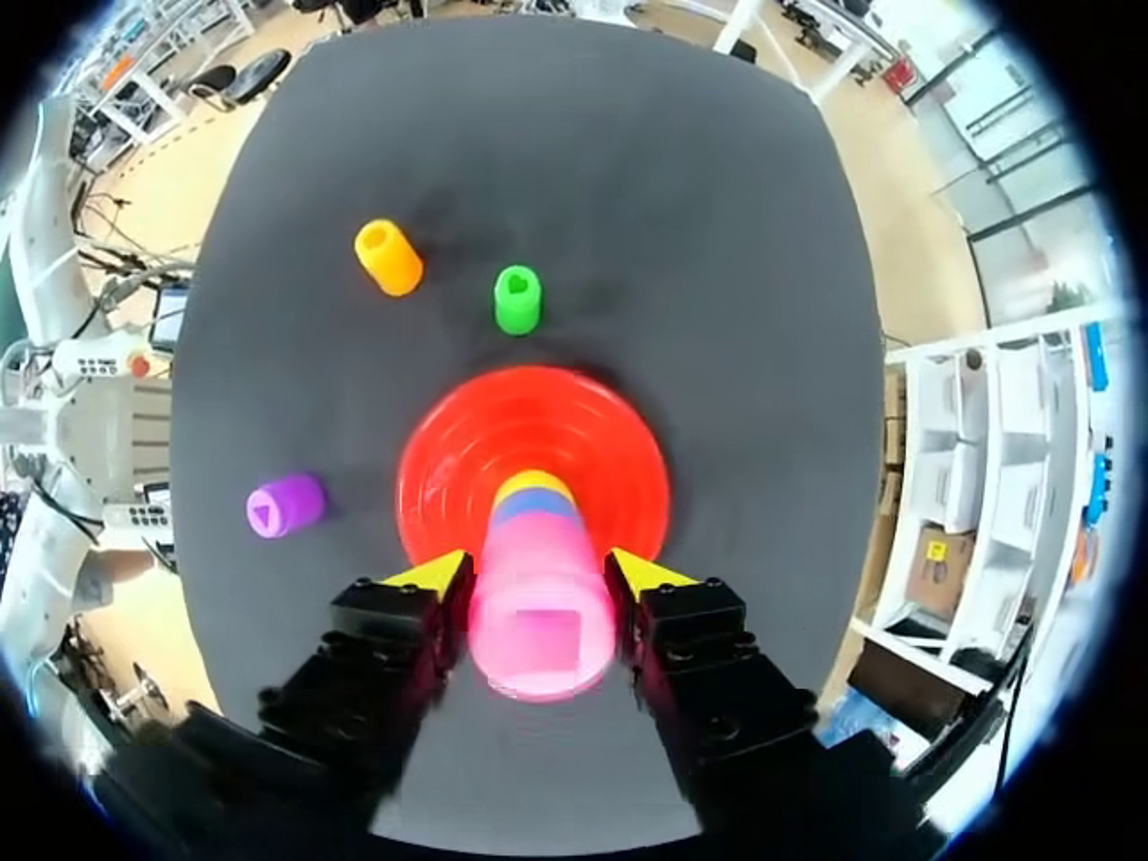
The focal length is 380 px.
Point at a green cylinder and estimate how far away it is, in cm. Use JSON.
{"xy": [515, 287], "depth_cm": 19.7}
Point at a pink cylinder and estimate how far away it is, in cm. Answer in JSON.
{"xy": [540, 635], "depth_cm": 7.2}
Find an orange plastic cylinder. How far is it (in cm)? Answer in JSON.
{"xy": [388, 259], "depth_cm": 19.4}
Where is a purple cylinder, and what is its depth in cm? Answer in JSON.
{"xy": [289, 503], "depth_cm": 19.2}
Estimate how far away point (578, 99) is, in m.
0.250
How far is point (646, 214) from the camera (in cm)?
25.2
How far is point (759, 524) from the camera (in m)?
0.254
